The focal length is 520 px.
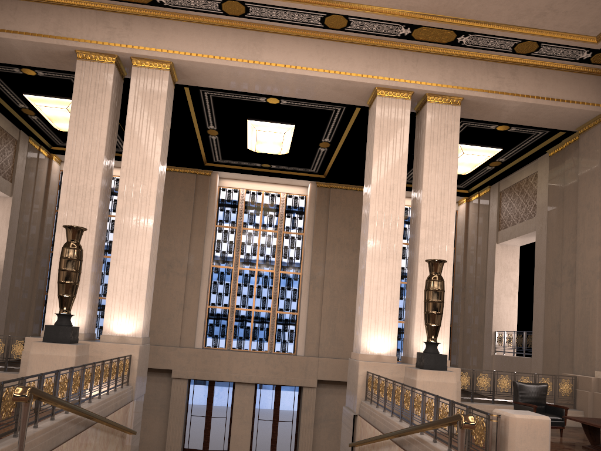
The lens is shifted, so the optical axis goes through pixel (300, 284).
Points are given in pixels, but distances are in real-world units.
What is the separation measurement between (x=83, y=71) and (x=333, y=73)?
474cm

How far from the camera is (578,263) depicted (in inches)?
435

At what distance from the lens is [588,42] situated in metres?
9.74

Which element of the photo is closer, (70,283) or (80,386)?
(80,386)

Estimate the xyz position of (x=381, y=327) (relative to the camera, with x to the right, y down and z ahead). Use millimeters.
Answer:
(1554, 812, 9885)

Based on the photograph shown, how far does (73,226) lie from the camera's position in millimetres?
8073

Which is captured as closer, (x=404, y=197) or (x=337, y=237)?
(x=404, y=197)

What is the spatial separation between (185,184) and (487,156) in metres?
9.05

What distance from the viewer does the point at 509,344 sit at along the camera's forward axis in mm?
14257

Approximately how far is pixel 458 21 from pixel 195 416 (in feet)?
41.6

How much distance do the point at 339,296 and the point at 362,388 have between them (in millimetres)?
7352

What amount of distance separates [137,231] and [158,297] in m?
6.79

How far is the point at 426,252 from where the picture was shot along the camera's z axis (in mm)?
10100

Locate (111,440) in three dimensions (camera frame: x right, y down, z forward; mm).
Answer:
(-2814, 2323, 7711)

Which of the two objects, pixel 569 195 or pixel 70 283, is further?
pixel 569 195

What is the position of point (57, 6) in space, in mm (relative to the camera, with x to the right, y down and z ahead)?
(-4525, -5171, 9618)

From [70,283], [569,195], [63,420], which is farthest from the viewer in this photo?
[569,195]

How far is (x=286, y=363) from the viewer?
16.0 meters

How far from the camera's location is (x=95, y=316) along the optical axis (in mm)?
9980

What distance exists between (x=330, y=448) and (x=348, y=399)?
705cm

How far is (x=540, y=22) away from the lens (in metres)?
9.38

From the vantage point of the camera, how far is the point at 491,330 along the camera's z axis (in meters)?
15.1

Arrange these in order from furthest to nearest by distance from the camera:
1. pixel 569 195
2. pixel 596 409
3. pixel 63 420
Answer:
1. pixel 569 195
2. pixel 596 409
3. pixel 63 420
